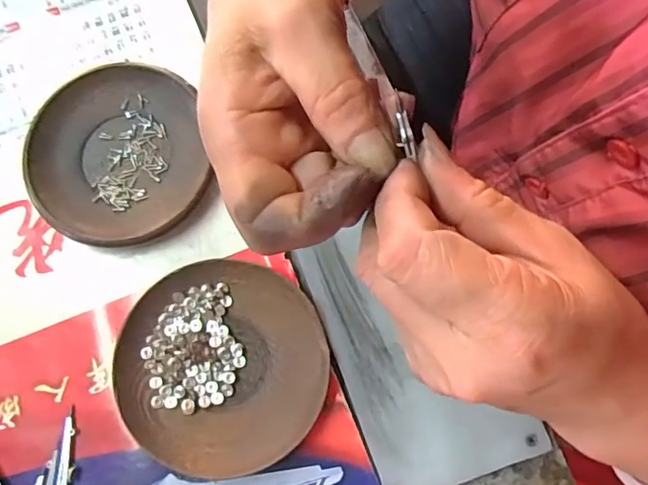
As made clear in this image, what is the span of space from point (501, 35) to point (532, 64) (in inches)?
0.91

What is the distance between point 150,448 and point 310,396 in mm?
91

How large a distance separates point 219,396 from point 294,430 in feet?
0.15

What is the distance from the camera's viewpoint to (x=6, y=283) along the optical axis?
1.076 feet

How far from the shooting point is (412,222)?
155 millimetres

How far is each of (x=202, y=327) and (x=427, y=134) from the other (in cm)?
18.4

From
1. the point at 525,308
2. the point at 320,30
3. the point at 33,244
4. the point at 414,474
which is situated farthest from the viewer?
the point at 33,244

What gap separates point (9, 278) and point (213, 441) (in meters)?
0.16

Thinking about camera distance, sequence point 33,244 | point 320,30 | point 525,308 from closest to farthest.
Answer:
point 525,308 < point 320,30 < point 33,244

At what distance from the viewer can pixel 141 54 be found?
360 millimetres

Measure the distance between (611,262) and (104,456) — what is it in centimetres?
27.7

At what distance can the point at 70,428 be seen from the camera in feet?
1.01

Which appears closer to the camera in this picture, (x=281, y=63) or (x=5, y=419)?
(x=281, y=63)

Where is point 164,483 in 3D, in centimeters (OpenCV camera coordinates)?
(-8.8, 13.3, 30.2)

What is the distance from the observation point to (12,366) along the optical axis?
318 mm

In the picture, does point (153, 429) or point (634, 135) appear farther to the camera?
point (153, 429)

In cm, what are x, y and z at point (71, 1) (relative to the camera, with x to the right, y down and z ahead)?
(-17.2, -16.4, 37.1)

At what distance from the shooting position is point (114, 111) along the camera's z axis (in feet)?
1.13

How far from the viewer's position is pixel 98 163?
0.34 metres

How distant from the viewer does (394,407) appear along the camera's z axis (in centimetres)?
30.2

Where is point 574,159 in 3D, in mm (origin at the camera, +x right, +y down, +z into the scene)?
(102, -34, 222)

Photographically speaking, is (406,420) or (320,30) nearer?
(320,30)

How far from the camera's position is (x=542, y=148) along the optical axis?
233mm
